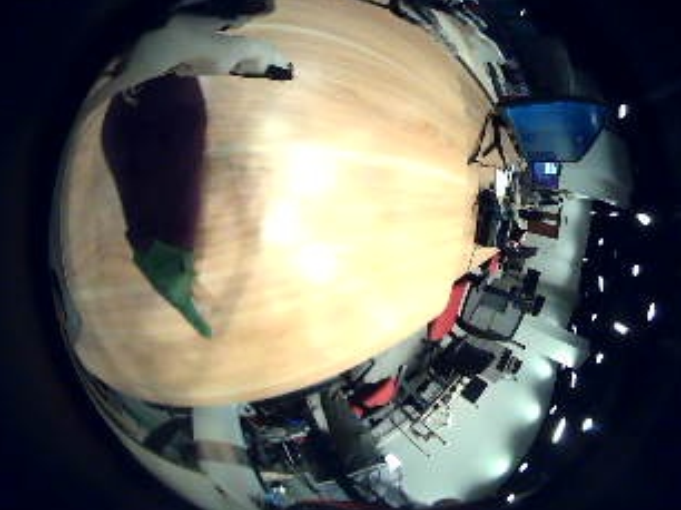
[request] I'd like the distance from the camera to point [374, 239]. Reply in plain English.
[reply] That's 0.205 metres.
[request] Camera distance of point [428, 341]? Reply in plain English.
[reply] Looks like 2.211 metres.
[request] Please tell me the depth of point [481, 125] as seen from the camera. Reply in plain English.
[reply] 0.353 metres or so.
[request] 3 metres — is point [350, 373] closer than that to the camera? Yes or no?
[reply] yes
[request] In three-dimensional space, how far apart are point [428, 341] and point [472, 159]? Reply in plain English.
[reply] Estimated: 2.639 metres.
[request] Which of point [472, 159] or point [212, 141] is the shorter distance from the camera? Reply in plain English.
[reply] Point [212, 141] sits closer.
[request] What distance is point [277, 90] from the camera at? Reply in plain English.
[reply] About 0.103 metres from the camera.
